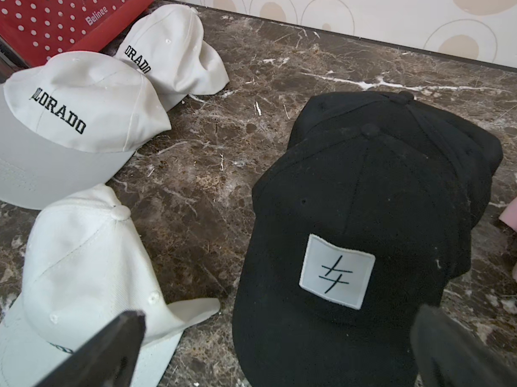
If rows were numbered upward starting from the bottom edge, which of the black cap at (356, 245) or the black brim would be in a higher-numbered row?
the black cap
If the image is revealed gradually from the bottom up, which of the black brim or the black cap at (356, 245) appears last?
the black cap
